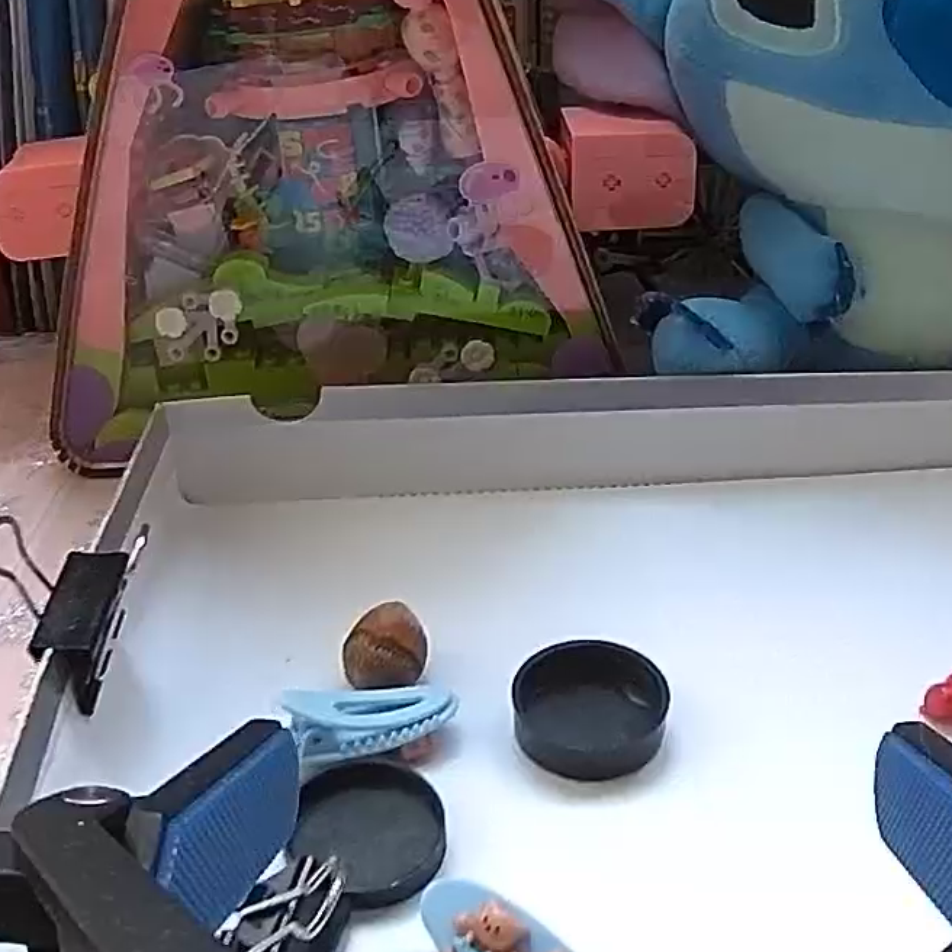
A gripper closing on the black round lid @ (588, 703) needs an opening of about thirty-three millimetres.
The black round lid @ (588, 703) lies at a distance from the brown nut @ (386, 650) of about forty-five millimetres.
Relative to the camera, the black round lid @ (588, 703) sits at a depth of two hundred thirty-two millimetres.
